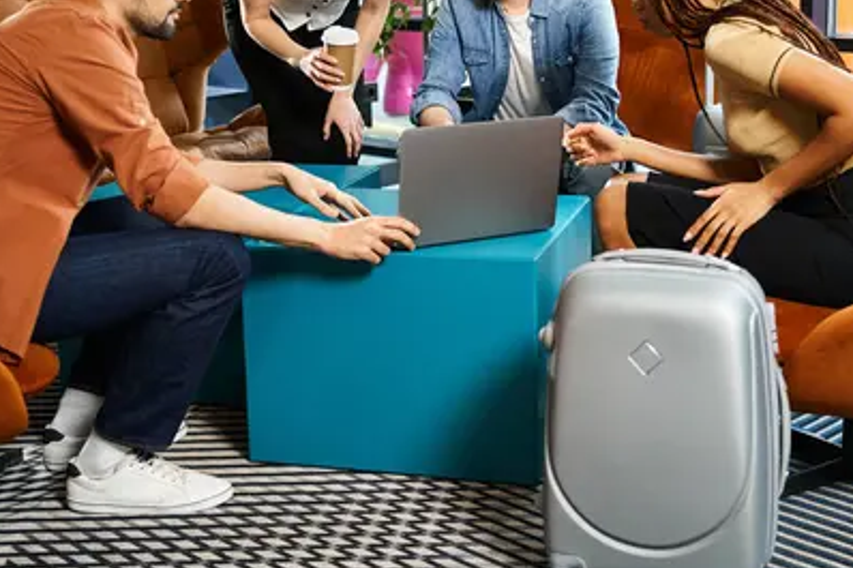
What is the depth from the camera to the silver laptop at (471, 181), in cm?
242.0
